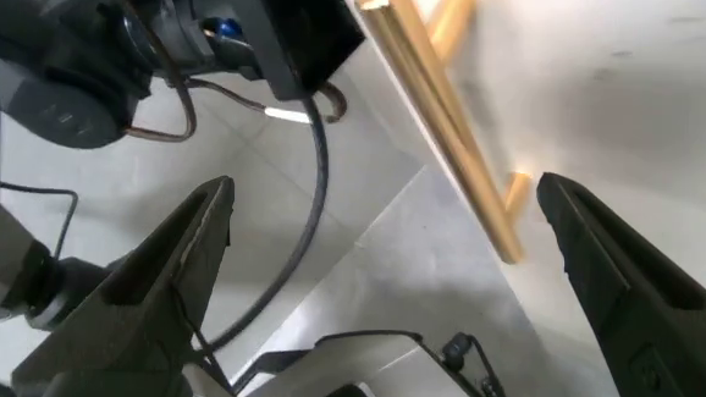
(1) For this image, determine the depth of pixel (433,271). [inches] Roughly is fine.
Solution: 33
(2) Which is farther from the spot the photo was taken from, pixel (283,307) or pixel (242,120)?
Solution: pixel (283,307)
(3) Let me know the depth of pixel (275,137). [inches] Roughly is fine.
Solution: 25
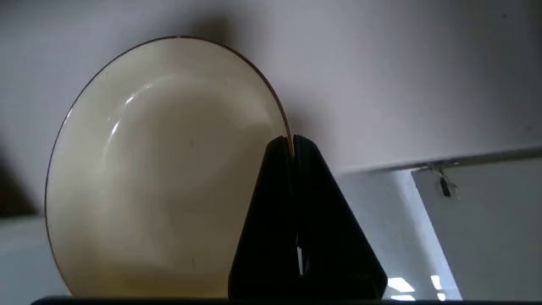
(4) For this image, determine the depth of pixel (306,13). [inches] Roughly is fine.
Solution: 8
(5) Which is farther from the spot the photo was taken from, pixel (487,174) or pixel (82,64)?
Solution: pixel (82,64)
(6) Let me know the depth of pixel (472,161). [inches] Roughly is fine.
Solution: 7
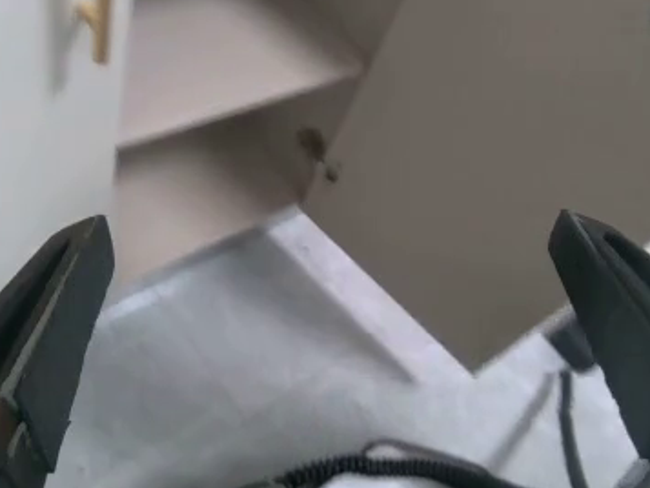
(7) For this image, determine the depth of pixel (547,355). [inches] Roughly is fine.
Solution: 47
(8) Which is farther from the spot the photo was taken from, pixel (243,170) or pixel (270,11)?
Solution: pixel (243,170)
(9) Let me know the depth of pixel (517,183). [inches] Roughly is fine.
Solution: 28
